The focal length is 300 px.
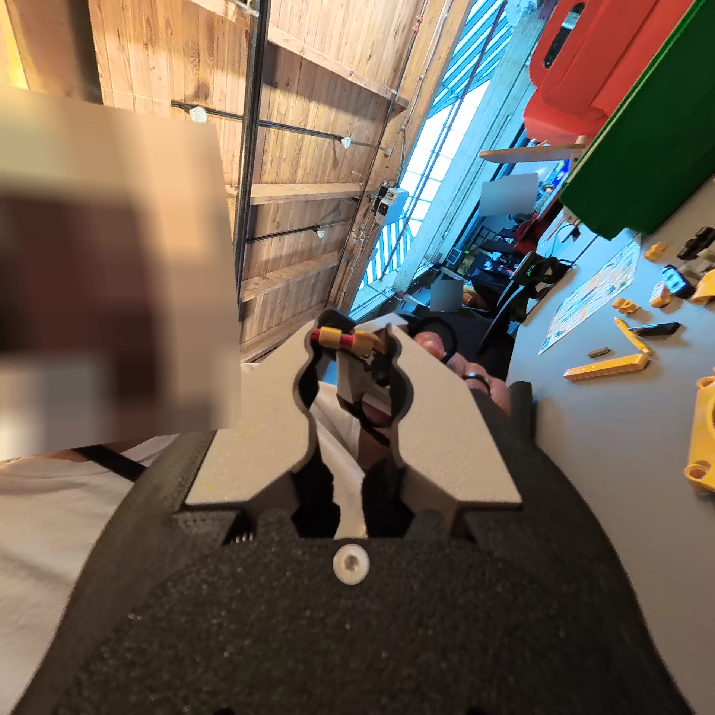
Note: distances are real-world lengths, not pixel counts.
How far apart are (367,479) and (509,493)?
0.210 m

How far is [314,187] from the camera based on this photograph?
404.0cm

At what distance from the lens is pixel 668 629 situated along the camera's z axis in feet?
0.335

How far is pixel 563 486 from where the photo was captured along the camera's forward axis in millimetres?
66

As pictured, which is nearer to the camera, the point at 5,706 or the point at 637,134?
the point at 5,706

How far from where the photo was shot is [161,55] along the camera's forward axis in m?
2.070

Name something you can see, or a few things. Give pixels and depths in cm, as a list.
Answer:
- yellow beam (607, 367): 22.3 cm
- green bin (638, 135): 28.5 cm

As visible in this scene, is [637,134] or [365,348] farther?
[637,134]

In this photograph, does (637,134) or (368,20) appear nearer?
(637,134)

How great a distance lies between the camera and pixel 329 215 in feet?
15.991

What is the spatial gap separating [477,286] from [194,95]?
369.6 centimetres

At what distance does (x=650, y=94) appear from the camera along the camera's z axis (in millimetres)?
269

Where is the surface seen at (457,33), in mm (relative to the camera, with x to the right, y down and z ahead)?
(1299, -4191, 3883)

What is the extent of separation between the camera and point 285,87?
2980 mm

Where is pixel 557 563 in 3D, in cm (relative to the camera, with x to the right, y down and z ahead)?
(3.5, 3.6, 5.3)

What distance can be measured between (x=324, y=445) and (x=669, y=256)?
0.402 meters

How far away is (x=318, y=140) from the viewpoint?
3776 millimetres

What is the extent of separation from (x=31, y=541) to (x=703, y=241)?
56.0 centimetres
